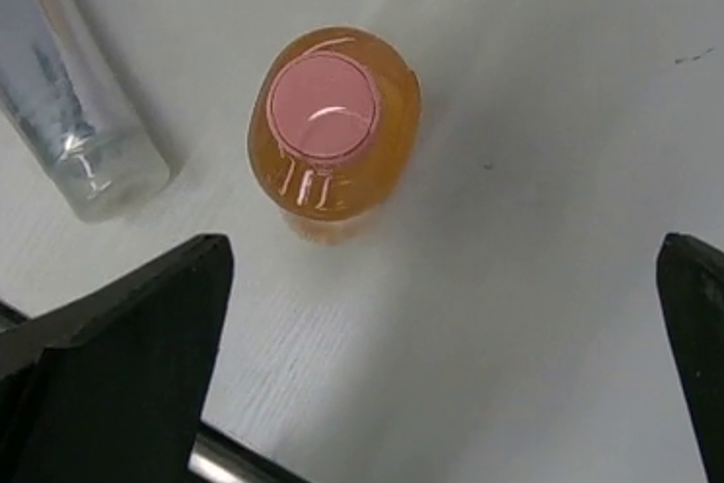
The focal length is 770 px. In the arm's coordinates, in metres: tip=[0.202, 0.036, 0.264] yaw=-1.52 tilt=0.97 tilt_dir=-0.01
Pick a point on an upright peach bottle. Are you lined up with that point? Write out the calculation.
Upright peach bottle: pixel (333, 133)
Going straight down, the gripper lands at: (405, 232)
Offset right in the image ~ -0.025 m
Offset up in the image ~ 0.028 m
Image right, in the arm's axes = (cos(yaw), sin(yaw)) = (cos(-1.52), sin(-1.52)) = (0.051, -0.999)
Image up, in the arm's axes = (-sin(yaw), cos(yaw)) = (0.999, 0.051)
Move = offset right * image right + offset up * image up = -0.025 * (0.051, -0.999) + 0.028 * (0.999, 0.051) = (0.027, 0.026) m
Target = tip + move = (0.202, 0.036) + (0.027, 0.026) = (0.229, 0.062) m
Distance to move = sqrt(0.027**2 + 0.026**2) = 0.037 m
Lined up (within 0.02 m)? 0.037 >= 0.02, so no
